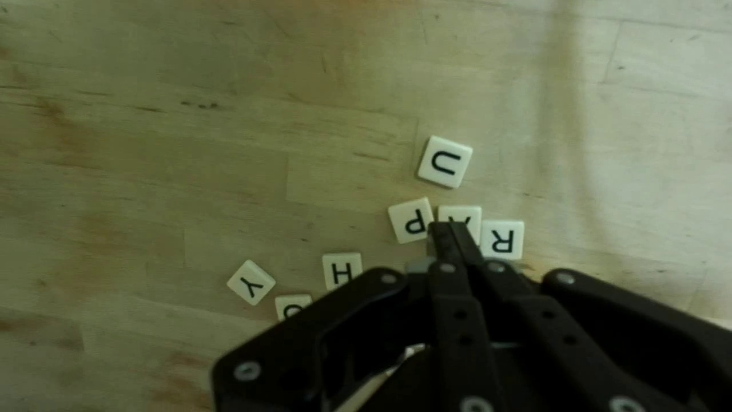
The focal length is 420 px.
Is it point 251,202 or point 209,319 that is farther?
point 209,319

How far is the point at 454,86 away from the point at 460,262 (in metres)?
0.077

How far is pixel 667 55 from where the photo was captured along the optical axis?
0.522 ft

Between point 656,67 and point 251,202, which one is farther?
point 251,202

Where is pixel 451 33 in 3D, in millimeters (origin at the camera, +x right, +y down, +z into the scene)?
(33, -69, 166)

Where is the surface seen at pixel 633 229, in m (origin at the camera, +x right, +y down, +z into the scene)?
(0.115, 0.009, 0.183)

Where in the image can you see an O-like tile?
[291,304]

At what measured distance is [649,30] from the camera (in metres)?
0.157

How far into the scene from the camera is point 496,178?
18.3 centimetres

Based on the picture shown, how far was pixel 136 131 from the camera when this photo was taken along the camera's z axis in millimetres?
197

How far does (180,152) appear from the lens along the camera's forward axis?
19.7 cm

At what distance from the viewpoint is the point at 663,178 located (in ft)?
0.571

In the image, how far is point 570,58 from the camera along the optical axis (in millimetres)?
164

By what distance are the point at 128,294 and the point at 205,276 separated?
0.048 metres

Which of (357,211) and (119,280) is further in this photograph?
(119,280)

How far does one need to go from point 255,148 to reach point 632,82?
0.158 metres

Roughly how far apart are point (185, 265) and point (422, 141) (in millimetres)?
137

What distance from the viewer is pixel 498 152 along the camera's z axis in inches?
7.04
